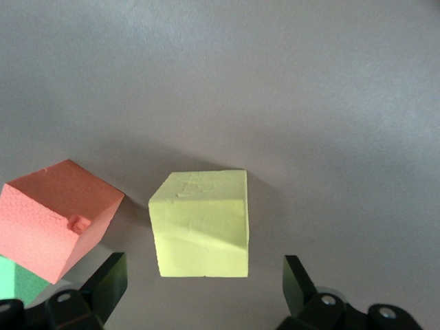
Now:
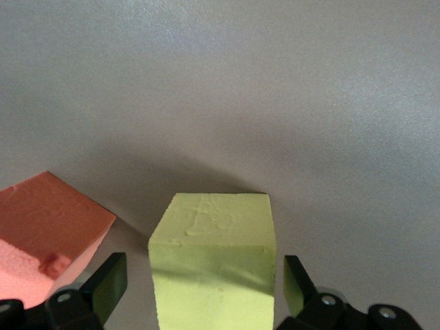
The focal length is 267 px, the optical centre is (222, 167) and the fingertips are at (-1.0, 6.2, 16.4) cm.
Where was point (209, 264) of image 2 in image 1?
[194, 216]
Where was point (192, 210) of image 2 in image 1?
[184, 182]
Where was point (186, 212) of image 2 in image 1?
[179, 183]
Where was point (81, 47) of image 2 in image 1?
[94, 59]
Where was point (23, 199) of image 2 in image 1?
[53, 178]
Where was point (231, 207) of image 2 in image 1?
[214, 179]
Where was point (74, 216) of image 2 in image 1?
[91, 192]
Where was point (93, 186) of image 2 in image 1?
[105, 170]
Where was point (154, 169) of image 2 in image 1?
[154, 155]
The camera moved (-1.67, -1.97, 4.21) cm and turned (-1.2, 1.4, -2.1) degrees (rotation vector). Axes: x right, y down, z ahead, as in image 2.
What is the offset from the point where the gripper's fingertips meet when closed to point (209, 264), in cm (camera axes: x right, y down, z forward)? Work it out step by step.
Same point in image 1: (194, 216)
Lens distortion: small
Corrected for the turn = (194, 216) rotated by (1.2, -1.4, 2.1) degrees = (186, 209)
Shift in y = 209 - 264 = -55 px
Pixels from centre = 209 - 167 = 42 px
Depth = (focal length · move down - pixels from centre · move ahead) / shift = (267 · (-1.97) - 42 · 4.21) / (-55) = (-525.99 - 176.82) / (-55) = -702.81 / (-55) = 12.8 cm
Right of the camera = (x - centre x) · depth / focal length = (209 - 222) · 12.8 / 267 = -0.6 cm
Down from the camera = (y - centre y) · depth / focal length = (264 - 167) · 12.8 / 267 = 4.7 cm
From the fingertips = (right, down, depth) - fingertips = (-0.6, 4.7, 12.8) - (-1.0, 6.2, 16.4) = (0.4, -1.5, -3.6) cm
Between the fingers? no
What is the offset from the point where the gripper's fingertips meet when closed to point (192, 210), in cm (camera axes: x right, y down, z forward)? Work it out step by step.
Same point in image 1: (184, 182)
Lens distortion: small
Corrected for the turn = (184, 182) rotated by (1.2, -1.4, 2.1) degrees = (177, 175)
Shift in y = 175 - 210 = -35 px
Pixels from centre = 175 - 167 = 8 px
Depth = (focal length · move down - pixels from centre · move ahead) / shift = (267 · (-1.97) - 8 · 4.21) / (-35) = (-525.99 - 33.68) / (-35) = -559.67 / (-35) = 16.0 cm
Right of the camera = (x - centre x) · depth / focal length = (192 - 222) · 16.0 / 267 = -1.8 cm
Down from the camera = (y - centre y) · depth / focal length = (210 - 167) · 16.0 / 267 = 2.6 cm
From the fingertips = (right, down, depth) - fingertips = (-1.8, 2.6, 16.0) - (-1.0, 6.2, 16.4) = (-0.8, -3.6, -0.4) cm
Between the fingers? no
